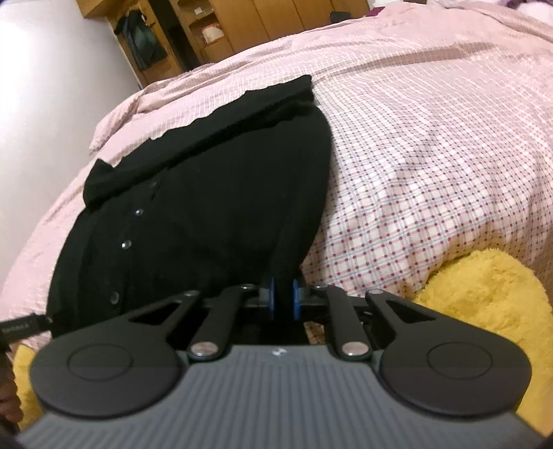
Kindly provide the distance between point (287,221) and point (435,30). Measure in inches.
Answer: 33.6
Kindly provide the distance between point (64,276) and point (260,221). Measure in inches.
Answer: 11.5
Kindly provide the distance between point (303,201) and point (253,239). Measure in inches.
Answer: 1.8
Quick one: depth of point (435,30)? Measure in inches.
Answer: 21.5
camera to point (64,276) longer than camera to point (303,201)?
Answer: yes
